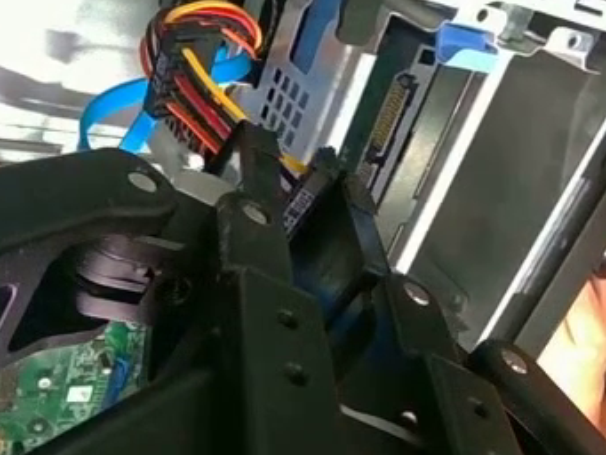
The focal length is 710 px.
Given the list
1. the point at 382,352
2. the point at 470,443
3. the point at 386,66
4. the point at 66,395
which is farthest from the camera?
the point at 66,395

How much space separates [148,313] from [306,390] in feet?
0.128

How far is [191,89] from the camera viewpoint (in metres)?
0.171

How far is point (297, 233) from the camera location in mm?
152

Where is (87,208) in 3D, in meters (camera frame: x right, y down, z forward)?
(-0.030, -0.003, 0.097)

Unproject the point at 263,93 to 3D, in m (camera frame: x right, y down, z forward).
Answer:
(-0.013, -0.045, 0.239)

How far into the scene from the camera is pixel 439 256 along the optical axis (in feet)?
0.984

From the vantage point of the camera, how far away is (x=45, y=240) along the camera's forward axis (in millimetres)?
89

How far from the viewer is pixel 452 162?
21.7 centimetres

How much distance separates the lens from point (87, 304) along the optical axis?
0.104 meters

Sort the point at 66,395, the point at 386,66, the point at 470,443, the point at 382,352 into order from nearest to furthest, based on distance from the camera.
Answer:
1. the point at 470,443
2. the point at 382,352
3. the point at 386,66
4. the point at 66,395

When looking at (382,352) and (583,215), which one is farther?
(583,215)

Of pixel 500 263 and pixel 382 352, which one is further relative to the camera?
pixel 500 263

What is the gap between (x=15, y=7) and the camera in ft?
0.919

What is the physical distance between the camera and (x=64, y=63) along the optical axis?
0.303 m

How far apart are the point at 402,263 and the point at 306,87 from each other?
0.209ft

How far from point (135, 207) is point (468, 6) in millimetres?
103

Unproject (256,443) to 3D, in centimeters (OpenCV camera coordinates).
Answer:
(-0.5, 2.1, 6.9)

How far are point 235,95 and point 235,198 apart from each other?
5.52 inches

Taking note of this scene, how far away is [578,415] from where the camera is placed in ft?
0.373

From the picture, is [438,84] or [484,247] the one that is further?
[484,247]

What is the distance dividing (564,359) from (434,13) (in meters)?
0.401

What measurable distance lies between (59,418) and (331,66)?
28.6cm
